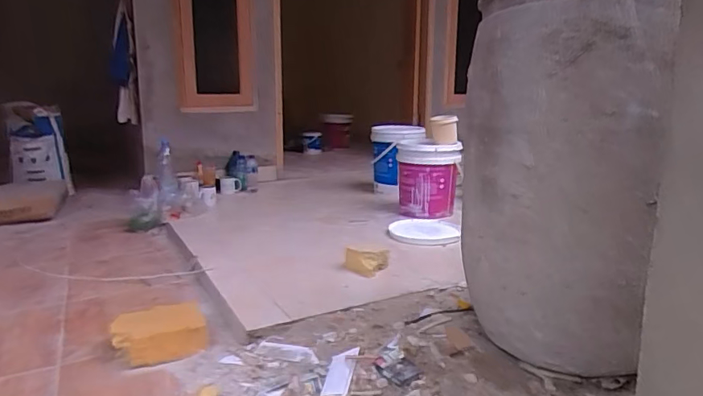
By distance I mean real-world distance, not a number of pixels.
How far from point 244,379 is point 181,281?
591 millimetres

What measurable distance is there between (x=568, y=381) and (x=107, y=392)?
3.048 ft

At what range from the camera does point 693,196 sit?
23.5 centimetres

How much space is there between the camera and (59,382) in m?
1.03

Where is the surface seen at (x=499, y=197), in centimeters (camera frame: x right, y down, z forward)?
(28.4, -0.1, 93.1)

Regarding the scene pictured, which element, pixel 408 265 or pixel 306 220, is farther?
pixel 306 220

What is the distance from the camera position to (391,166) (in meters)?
2.42

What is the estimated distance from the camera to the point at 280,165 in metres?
2.93

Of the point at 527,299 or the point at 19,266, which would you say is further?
the point at 19,266

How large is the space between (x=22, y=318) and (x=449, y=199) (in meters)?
1.54

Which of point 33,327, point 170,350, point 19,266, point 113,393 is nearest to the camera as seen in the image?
point 113,393

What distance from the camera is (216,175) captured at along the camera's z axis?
2607mm

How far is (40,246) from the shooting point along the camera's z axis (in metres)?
1.85

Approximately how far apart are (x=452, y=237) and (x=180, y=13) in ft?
5.73

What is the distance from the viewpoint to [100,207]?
230.6 centimetres

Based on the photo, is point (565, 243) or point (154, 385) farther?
point (154, 385)

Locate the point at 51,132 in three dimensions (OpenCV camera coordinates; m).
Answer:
(-1.509, -0.329, 2.447)

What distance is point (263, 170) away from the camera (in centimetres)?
283.3

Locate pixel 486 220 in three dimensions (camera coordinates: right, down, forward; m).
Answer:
(0.266, 0.045, 0.963)

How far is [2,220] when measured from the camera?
2021 millimetres

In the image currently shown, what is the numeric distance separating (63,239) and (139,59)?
1041 mm

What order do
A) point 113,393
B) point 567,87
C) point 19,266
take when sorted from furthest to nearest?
point 19,266
point 113,393
point 567,87

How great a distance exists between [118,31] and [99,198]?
0.85 meters
